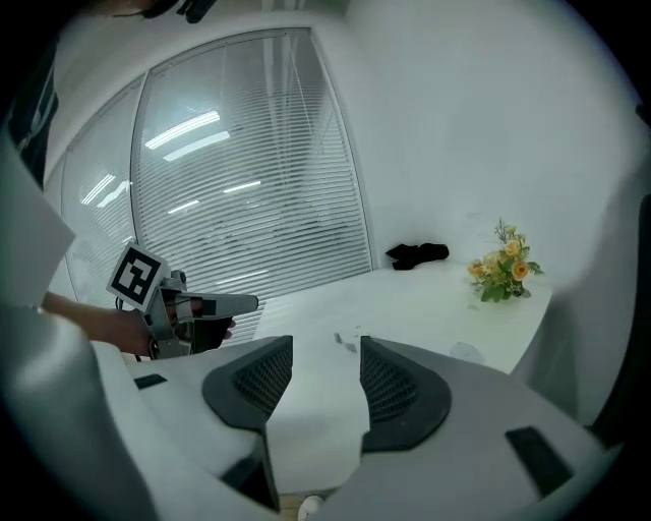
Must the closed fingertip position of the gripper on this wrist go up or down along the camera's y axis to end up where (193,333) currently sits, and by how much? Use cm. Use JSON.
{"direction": "down", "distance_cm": 4.2}

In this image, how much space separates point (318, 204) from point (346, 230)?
17.0cm

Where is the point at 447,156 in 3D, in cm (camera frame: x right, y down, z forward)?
(47.9, -41.3, 44.8)

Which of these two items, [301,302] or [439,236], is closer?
[301,302]

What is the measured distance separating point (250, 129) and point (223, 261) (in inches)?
23.14

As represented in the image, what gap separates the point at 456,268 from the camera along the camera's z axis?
1.664 feet

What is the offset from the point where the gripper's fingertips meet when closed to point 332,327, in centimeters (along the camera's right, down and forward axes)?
(2.2, 11.7, 26.5)

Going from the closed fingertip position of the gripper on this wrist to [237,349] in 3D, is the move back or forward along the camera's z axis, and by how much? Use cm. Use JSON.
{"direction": "back", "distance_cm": 4.1}

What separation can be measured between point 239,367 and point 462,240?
761mm

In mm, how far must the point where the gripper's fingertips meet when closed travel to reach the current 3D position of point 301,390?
197

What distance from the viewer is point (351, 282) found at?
63.5cm

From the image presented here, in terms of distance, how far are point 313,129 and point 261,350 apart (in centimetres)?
82.9

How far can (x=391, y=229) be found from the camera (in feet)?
2.266

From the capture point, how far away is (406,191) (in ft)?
2.220

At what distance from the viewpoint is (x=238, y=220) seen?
22.52 inches

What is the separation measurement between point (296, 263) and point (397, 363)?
24.27 inches

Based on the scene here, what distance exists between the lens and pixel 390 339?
0.928ft

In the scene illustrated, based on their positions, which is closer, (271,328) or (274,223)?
(271,328)

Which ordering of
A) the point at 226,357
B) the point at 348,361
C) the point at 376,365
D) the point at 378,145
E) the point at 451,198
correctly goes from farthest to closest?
the point at 378,145, the point at 451,198, the point at 348,361, the point at 376,365, the point at 226,357

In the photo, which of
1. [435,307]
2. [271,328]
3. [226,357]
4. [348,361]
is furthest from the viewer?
[271,328]

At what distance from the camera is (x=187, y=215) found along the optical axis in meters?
0.509

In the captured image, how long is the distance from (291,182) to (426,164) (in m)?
0.610

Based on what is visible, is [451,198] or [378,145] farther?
[378,145]

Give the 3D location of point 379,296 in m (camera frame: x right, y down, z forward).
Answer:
(0.170, 0.116, 0.466)

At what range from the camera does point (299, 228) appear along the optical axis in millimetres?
638

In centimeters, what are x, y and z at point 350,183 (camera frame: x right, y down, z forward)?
(11.1, -35.4, 66.4)

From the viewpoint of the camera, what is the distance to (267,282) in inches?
25.07
